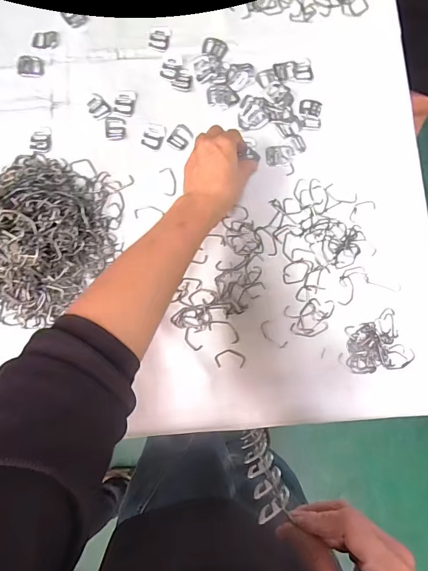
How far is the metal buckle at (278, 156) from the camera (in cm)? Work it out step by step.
Endpoints: (265, 155), (295, 155)
True size ≈ 3.9 cm
Size in the image = 295 - 265 = 30 px
Focal length ≈ 370 px
Distance from the camera = focal length × true size / size in the image = 370 × 3.9 / 30 = 48.1 cm
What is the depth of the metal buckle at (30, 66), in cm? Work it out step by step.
Endpoints: (16, 66), (44, 66)
True size ≈ 3.7 cm
Size in the image = 44 - 16 = 28 px
Distance from the camera = focal length × true size / size in the image = 370 × 3.7 / 28 = 48.9 cm
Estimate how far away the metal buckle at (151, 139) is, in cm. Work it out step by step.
Endpoints: (161, 125), (152, 150)
True size ≈ 3.4 cm
Size in the image = √((161 - 152)² + (150 - 125)²) = 27 px
Distance from the camera = focal length × true size / size in the image = 370 × 3.4 / 27 = 46.6 cm
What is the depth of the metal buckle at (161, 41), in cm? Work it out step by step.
Endpoints: (161, 27), (161, 52)
True size ≈ 3.4 cm
Size in the image = 52 - 27 = 25 px
Distance from the camera = focal length × true size / size in the image = 370 × 3.4 / 25 = 50.3 cm
